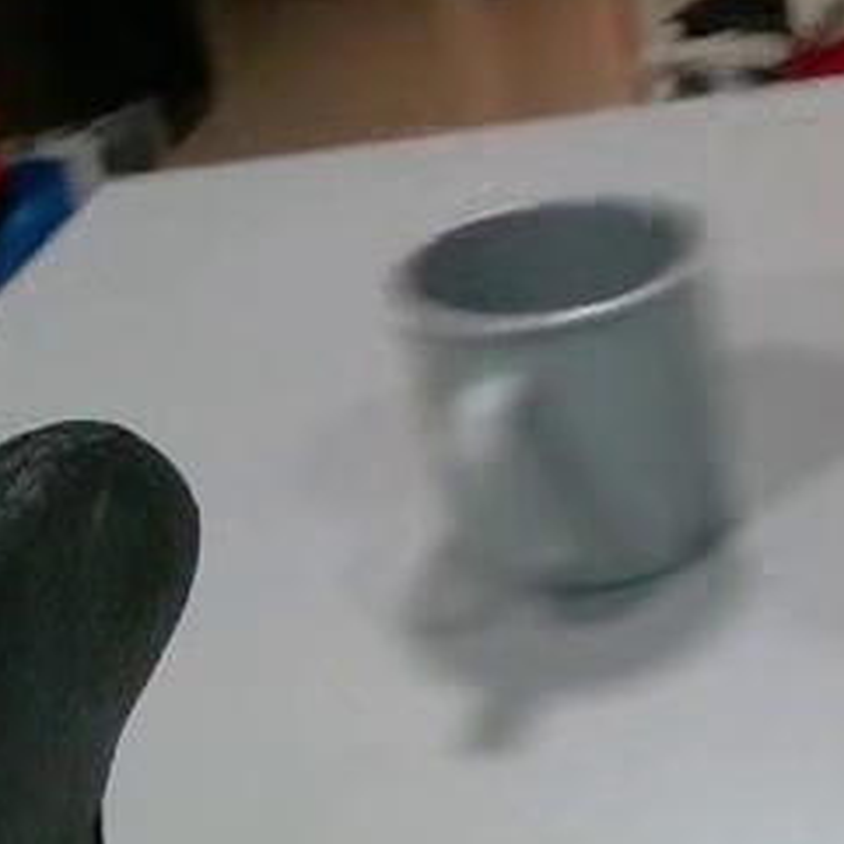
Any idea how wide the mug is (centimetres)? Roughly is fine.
7 centimeters
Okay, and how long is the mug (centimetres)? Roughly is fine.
10 centimeters
